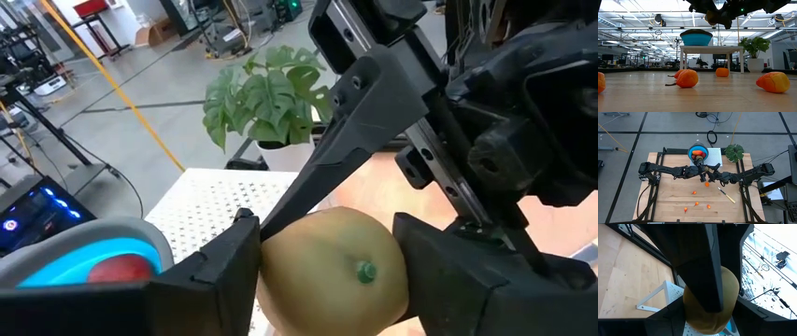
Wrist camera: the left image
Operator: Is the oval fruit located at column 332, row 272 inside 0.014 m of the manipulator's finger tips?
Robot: No.
